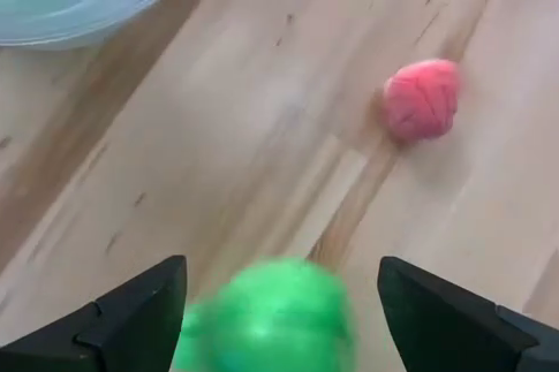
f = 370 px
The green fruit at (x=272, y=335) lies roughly 1.9 cm from the fingertips.
